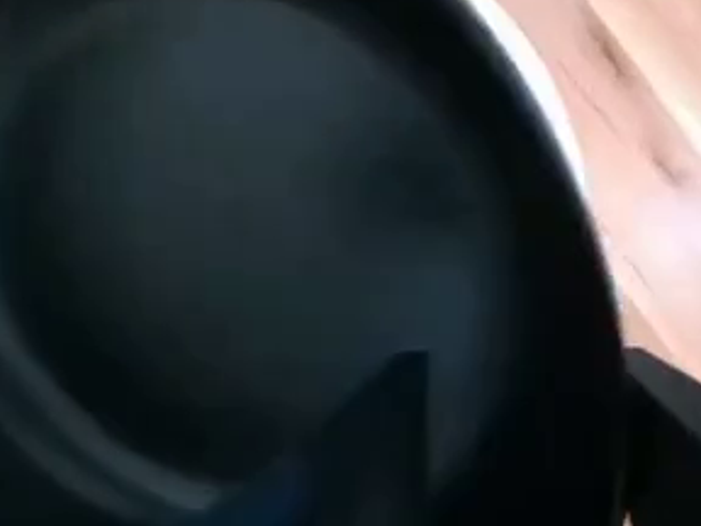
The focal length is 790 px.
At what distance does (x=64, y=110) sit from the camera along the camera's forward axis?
15.3 centimetres

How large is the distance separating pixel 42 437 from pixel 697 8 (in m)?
0.194

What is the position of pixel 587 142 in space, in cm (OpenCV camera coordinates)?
(7.2, -3.6, 23.1)

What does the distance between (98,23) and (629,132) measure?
150 millimetres

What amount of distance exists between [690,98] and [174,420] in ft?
0.534

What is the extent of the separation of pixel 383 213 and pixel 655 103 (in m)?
0.116

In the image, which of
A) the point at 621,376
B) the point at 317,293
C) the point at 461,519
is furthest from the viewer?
the point at 317,293

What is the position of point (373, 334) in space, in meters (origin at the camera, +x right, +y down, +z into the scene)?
(0.005, 0.014, 0.151)

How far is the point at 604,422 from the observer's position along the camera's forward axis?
0.328 feet

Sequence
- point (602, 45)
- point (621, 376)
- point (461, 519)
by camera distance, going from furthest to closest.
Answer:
point (602, 45) > point (461, 519) > point (621, 376)

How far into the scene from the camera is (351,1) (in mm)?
133

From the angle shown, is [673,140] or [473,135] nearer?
[473,135]

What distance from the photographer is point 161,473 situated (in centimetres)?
16.8

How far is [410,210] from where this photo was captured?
0.145m

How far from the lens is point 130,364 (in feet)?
0.541

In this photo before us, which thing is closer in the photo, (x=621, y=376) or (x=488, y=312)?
(x=621, y=376)

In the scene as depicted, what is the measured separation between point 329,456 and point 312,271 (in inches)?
3.17

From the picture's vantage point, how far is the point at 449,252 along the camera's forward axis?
145mm

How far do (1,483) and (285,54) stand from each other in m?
0.100

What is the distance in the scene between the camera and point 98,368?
0.167m

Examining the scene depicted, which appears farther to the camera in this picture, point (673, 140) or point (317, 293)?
point (673, 140)

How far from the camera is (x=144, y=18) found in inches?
5.66

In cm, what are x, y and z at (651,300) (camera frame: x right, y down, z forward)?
(9.5, 1.2, 24.0)
